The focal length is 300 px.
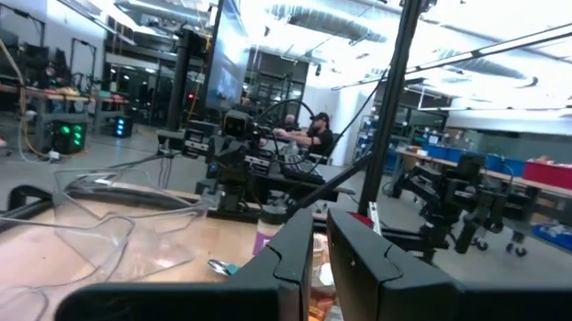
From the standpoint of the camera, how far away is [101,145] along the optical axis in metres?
4.817

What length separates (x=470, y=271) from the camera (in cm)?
261.4

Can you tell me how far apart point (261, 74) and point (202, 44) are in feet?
12.443

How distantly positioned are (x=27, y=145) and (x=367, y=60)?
497.5 cm

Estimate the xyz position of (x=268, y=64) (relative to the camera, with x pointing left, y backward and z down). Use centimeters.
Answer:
(28.5, -491.0, -157.4)

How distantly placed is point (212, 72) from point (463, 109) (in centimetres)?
504.5

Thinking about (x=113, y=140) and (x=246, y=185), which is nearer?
(x=246, y=185)

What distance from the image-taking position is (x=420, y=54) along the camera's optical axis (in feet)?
15.035

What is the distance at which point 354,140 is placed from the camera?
16.878ft

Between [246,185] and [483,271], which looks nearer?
[246,185]

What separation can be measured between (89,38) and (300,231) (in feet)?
19.117

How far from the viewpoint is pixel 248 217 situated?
76.1 centimetres

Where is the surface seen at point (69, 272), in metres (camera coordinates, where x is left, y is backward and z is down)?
(0.308, -0.420, 0.160)

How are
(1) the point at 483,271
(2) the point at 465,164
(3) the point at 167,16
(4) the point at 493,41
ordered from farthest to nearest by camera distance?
(3) the point at 167,16, (4) the point at 493,41, (1) the point at 483,271, (2) the point at 465,164

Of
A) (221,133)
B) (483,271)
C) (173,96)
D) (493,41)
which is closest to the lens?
(221,133)

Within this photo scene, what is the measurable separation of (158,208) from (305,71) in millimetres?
4631

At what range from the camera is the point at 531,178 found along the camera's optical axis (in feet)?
8.714

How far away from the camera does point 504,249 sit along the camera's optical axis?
3.386m

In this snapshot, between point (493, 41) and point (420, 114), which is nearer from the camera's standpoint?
point (493, 41)

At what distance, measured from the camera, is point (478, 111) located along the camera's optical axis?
485.6 cm

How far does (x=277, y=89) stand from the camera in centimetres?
498.6

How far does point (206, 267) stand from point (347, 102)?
16.152 feet

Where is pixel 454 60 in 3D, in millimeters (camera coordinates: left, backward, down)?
(-2523, -4421, -1509)
